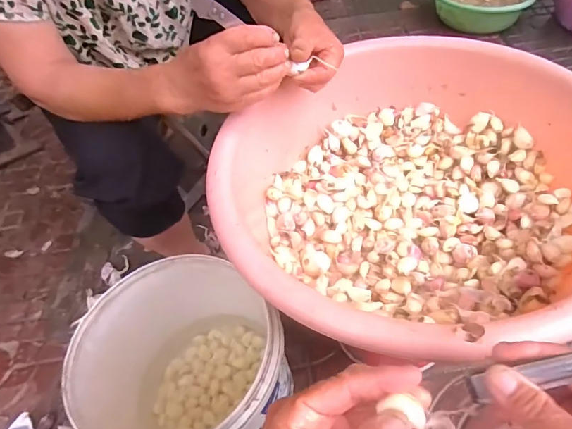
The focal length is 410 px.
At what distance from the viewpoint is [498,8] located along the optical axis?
1240 millimetres

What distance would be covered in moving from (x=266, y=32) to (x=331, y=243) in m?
0.255

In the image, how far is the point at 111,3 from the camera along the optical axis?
1.995 ft

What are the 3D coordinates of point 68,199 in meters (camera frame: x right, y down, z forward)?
(-0.538, -0.033, 1.108)

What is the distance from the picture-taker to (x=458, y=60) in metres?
0.571

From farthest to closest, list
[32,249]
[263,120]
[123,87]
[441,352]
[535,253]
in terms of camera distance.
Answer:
[32,249]
[263,120]
[123,87]
[535,253]
[441,352]

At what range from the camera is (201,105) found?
1.526ft

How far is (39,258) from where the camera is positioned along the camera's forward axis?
977 millimetres

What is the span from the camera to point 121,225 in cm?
66.4

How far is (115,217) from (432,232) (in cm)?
46.3

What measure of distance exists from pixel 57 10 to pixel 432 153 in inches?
20.61

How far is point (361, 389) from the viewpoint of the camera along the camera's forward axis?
0.699ft

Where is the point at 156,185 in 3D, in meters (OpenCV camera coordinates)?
(-0.176, -0.039, 0.599)

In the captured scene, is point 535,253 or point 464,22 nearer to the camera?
point 535,253

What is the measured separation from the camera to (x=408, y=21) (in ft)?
4.610

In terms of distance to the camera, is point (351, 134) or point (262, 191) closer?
point (262, 191)

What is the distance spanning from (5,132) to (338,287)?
1112 mm

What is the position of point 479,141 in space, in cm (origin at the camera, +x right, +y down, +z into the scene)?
(28.1, -10.6, 56.3)

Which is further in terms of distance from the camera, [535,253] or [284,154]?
[284,154]

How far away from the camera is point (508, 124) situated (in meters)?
0.554

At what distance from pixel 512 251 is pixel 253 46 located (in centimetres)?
37.3

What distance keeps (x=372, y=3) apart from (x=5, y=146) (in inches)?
49.54

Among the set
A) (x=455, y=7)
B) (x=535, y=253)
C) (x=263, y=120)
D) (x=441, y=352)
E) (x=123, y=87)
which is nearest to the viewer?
(x=441, y=352)
